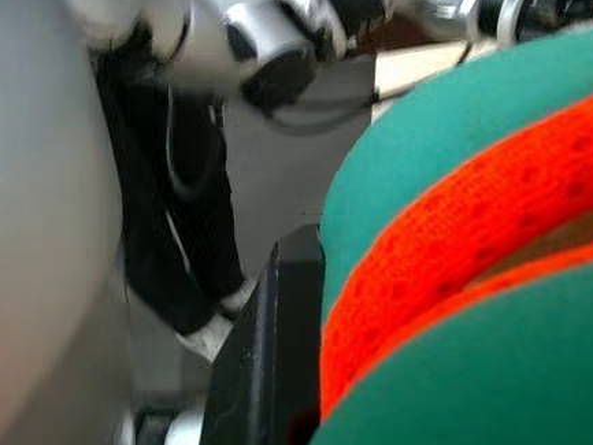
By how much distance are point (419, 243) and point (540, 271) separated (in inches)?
0.46

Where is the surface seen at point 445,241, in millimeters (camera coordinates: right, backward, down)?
(15, -54, 2)

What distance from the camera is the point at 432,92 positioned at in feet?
0.215

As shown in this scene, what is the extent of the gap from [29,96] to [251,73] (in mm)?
180

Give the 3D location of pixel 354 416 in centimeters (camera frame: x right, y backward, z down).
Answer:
(0.6, -5.3, 1.9)

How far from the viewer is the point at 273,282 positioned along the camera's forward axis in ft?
0.242

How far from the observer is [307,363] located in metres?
0.067

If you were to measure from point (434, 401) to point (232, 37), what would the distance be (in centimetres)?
33.8

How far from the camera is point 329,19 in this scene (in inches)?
14.85

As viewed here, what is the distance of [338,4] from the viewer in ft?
1.248

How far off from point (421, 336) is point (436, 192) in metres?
0.015

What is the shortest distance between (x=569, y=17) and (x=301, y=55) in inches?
6.93

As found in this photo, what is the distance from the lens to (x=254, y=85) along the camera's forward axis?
36.7cm

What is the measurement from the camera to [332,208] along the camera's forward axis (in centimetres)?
7.5

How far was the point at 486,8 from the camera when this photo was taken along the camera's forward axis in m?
0.373

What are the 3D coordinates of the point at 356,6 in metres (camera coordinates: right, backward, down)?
(0.044, -0.384, -0.158)

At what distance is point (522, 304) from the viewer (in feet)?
0.157

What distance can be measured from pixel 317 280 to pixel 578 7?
35.1cm
